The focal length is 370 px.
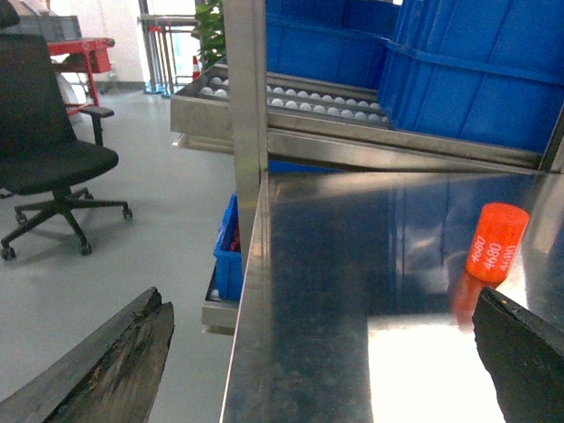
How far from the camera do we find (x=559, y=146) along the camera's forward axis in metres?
0.699

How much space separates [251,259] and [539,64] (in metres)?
0.689

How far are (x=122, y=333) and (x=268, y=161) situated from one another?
2.337 feet

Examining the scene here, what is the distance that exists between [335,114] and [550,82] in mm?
459

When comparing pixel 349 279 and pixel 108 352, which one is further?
pixel 349 279

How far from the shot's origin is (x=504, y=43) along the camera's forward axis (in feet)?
2.300

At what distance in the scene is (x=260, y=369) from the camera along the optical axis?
0.321 m

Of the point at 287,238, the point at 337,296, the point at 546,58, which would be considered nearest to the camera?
the point at 337,296

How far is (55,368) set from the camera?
0.069 meters

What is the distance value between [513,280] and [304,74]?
37.15 inches

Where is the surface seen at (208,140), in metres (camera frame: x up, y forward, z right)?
(0.148, 0.774, -0.154)

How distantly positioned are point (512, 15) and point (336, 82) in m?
0.587

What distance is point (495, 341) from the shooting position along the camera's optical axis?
0.089m

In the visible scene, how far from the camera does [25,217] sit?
2.122 metres

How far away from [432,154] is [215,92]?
54.5cm

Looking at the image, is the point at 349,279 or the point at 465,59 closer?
the point at 349,279

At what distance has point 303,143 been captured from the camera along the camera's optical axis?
0.721m

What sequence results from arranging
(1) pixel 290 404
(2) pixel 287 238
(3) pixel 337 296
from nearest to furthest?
(1) pixel 290 404 → (3) pixel 337 296 → (2) pixel 287 238

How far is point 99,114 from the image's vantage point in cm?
188.1

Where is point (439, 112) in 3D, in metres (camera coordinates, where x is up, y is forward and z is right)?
(0.209, 0.773, 0.332)

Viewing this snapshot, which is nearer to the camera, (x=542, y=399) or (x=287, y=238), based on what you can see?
(x=542, y=399)

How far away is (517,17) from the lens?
679mm

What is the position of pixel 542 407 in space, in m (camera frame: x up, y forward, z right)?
(-0.041, 0.073, 0.054)
